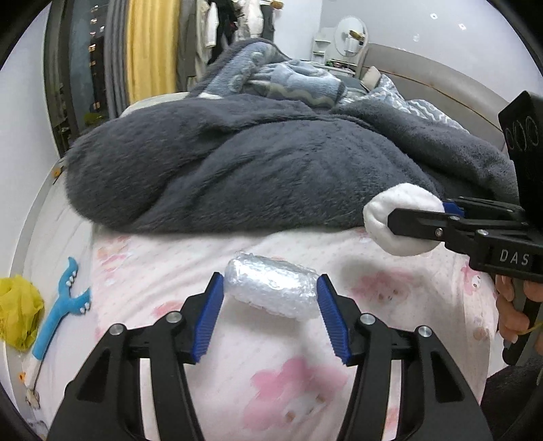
Please report the distance between the lens and pixel (x=220, y=331). (Unit: centimetres) Digits only.
13.2

Seen from the camera, which is farther off, pixel (x=225, y=353) or pixel (x=111, y=350)?
pixel (x=225, y=353)

Would you say pixel (x=190, y=290) lies more than 40 cm from where the camera is? Answer yes or no.
No.

How far is pixel (x=299, y=58) from where the picture was taken (centimetres)? Digits only.
181.8

What is the Euclidean distance between pixel (x=111, y=350) and pixel (x=220, y=331) (centimetres)? Digits only.
9.2

